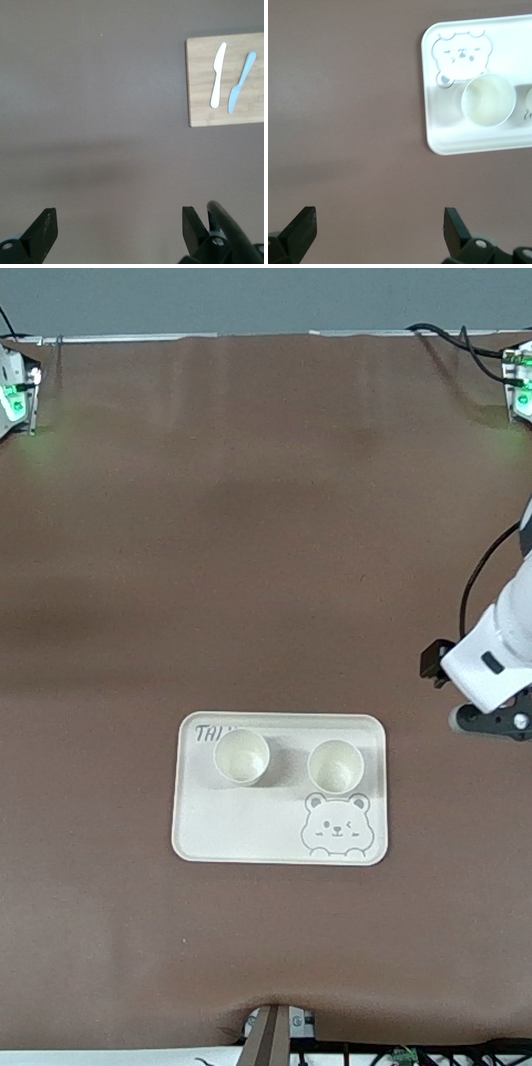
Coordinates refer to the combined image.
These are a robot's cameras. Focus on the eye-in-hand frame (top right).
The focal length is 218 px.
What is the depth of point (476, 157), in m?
0.404
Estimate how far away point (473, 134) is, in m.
0.392
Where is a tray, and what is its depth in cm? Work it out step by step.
Location: (525, 50)
Endpoints: (493, 17), (506, 148)
Span in pixels = √((506 − 493)² + (148 − 17)²) = 132 px
Physical span ≈ 22.4 cm
Distance = focal length × physical span / span in pixels = 218 × 22.4 / 132 = 37.0 cm
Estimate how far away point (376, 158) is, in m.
0.402
